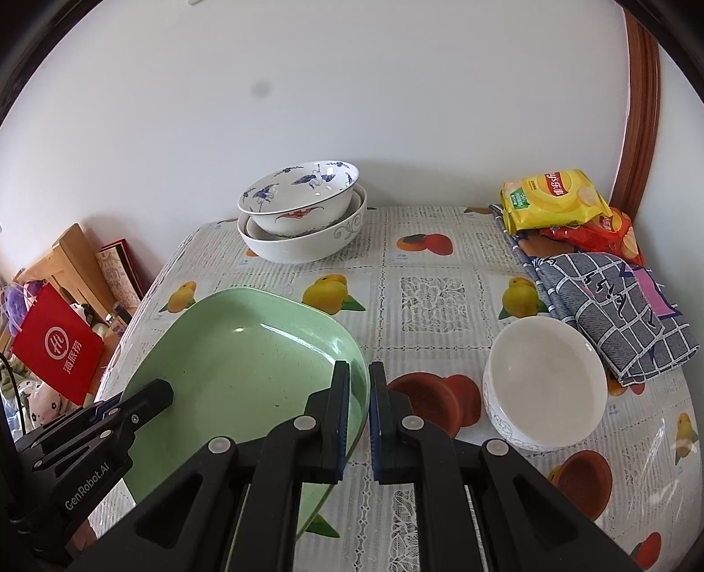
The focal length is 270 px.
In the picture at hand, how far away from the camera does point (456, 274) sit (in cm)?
33.7

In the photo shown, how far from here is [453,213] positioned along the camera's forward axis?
1.479 ft

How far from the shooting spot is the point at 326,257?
1.306 feet

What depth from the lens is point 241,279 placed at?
0.39 meters

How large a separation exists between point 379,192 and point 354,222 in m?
0.17

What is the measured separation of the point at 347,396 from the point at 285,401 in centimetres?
5.7

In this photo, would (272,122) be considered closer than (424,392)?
No

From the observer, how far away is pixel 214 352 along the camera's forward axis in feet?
0.54

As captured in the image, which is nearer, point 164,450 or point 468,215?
point 164,450

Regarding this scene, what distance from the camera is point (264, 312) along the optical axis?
0.536 feet

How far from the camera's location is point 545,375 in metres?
0.20

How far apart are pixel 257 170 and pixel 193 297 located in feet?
0.86

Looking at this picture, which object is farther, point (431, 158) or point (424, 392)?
point (431, 158)

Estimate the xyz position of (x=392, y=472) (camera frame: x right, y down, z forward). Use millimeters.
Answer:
(11, 51, 62)

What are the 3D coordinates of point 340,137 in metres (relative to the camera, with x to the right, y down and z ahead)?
(-0.021, -0.256, 0.422)

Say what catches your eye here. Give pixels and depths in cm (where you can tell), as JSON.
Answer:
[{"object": "green square plate", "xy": [246, 367], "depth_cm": 15.5}, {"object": "red bag", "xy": [59, 344]}, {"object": "white bowl", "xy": [544, 380], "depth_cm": 20.2}, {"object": "folded checked cloth", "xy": [615, 309]}]

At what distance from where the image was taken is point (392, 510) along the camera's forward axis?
16.3 cm

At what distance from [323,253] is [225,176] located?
306mm
